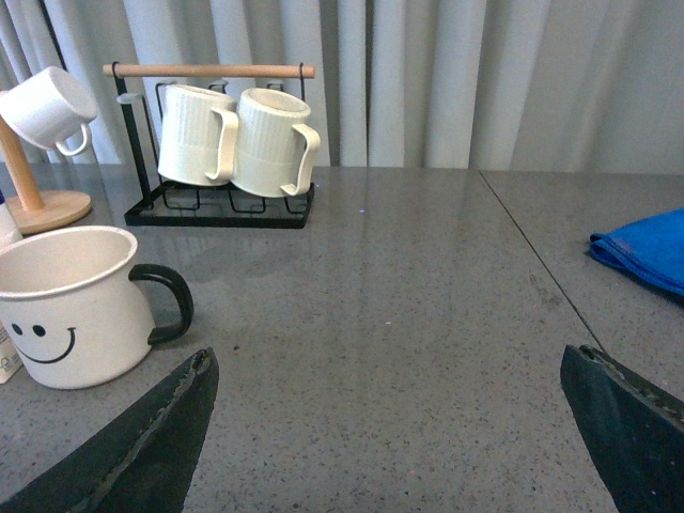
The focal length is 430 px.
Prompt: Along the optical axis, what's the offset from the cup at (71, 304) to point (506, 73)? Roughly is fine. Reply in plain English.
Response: It's 406 mm deeper.

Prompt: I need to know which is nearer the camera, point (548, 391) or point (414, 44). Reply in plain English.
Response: Looks like point (548, 391).

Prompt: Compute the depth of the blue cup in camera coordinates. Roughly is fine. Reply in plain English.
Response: I don't see any blue cup in this image.

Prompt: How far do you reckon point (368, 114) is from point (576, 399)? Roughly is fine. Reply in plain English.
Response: They're about 696 mm apart.

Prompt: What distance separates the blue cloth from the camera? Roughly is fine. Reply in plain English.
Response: Estimated at 432 mm.

